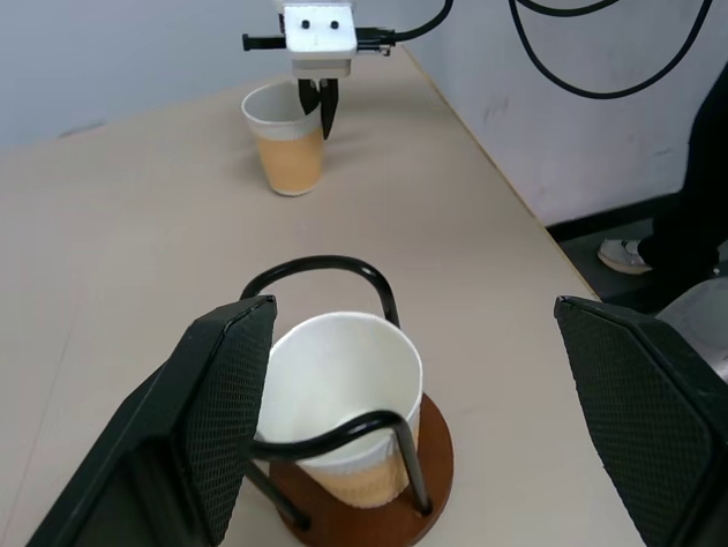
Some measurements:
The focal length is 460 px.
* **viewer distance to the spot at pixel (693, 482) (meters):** 0.061
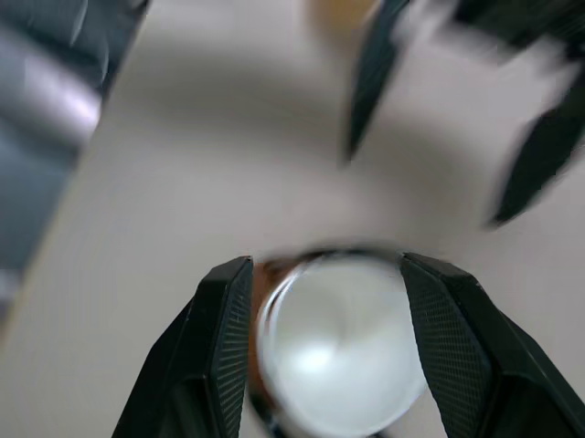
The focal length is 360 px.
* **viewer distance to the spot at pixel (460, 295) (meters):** 0.073
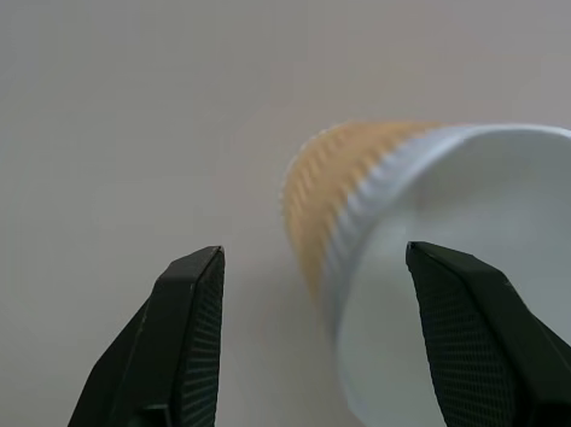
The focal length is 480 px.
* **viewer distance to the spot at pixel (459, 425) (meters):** 0.081
